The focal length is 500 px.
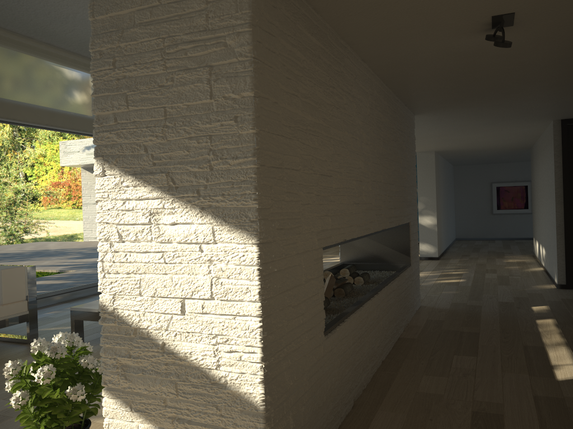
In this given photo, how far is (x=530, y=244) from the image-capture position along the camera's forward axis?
36.3ft

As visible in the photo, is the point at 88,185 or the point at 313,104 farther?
the point at 88,185

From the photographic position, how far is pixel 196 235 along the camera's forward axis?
1728 millimetres

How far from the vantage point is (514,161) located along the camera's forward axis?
12.2 m

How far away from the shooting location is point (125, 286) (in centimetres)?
185

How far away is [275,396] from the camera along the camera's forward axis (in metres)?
1.71

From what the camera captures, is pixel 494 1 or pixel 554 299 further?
pixel 554 299

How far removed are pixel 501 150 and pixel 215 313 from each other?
870cm

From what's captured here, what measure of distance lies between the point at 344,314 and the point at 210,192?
4.09 feet

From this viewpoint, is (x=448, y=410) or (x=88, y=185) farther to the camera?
(x=88, y=185)

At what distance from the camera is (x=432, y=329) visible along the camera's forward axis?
4122mm

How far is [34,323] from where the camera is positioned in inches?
163

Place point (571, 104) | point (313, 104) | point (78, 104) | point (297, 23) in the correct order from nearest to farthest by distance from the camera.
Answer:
point (297, 23)
point (313, 104)
point (571, 104)
point (78, 104)

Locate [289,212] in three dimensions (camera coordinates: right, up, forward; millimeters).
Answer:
(12, -17, 1896)

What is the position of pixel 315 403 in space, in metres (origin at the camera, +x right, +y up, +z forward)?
(0.12, -0.82, 2.09)

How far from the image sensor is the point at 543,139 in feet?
22.5

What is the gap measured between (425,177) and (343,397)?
22.9 feet

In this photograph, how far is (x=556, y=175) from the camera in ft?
18.8

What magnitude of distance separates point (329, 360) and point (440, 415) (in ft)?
2.27

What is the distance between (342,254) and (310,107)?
9.55ft

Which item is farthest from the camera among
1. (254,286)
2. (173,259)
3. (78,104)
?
(78,104)

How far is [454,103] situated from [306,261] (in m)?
3.08

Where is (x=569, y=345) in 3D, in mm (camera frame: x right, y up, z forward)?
(2036, -989, 3565)
